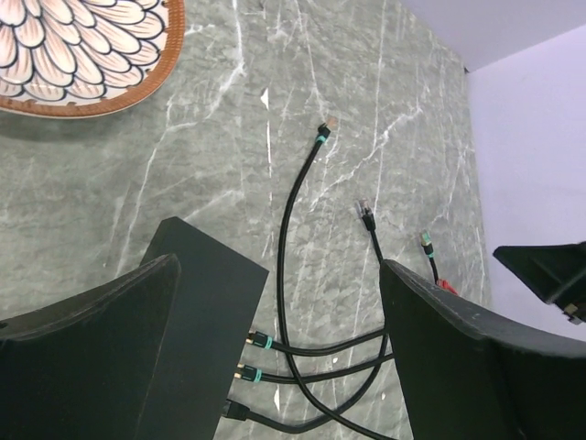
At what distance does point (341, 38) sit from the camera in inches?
19.43

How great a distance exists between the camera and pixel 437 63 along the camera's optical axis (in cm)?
71.6

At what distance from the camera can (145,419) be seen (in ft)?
0.77

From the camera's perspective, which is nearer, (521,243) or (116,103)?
(116,103)

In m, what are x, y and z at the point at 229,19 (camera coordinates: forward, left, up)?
(0.360, 0.063, 0.205)

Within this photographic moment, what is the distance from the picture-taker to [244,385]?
31.7cm

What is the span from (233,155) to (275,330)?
173 mm

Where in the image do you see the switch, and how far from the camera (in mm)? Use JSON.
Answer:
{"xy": [211, 302], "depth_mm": 277}

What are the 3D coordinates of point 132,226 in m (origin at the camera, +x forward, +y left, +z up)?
(0.269, 0.120, -0.003)

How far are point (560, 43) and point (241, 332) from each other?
2.814ft

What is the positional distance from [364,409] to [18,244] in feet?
1.27

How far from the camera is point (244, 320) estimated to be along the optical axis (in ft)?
0.97

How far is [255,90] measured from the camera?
372 mm

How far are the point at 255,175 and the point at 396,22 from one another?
1.477ft

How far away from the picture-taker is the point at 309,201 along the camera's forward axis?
0.41 m

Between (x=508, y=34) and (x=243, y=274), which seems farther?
(x=508, y=34)

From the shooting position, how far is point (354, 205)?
463 millimetres
